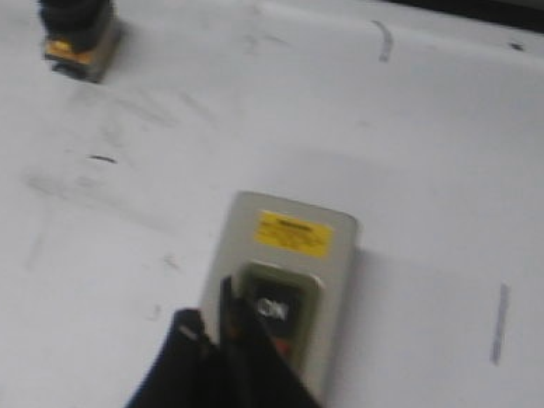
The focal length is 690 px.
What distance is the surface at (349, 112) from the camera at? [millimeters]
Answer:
The depth is 366mm.
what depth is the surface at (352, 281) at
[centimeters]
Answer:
33.3cm, roughly.
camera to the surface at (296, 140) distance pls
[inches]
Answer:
The camera is 14.1in from the surface at (296, 140).
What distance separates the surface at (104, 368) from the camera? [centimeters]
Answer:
30.8cm, roughly.
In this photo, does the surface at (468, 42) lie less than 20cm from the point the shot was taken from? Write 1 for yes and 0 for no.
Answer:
0
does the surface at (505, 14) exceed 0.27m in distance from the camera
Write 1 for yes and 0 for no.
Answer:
1
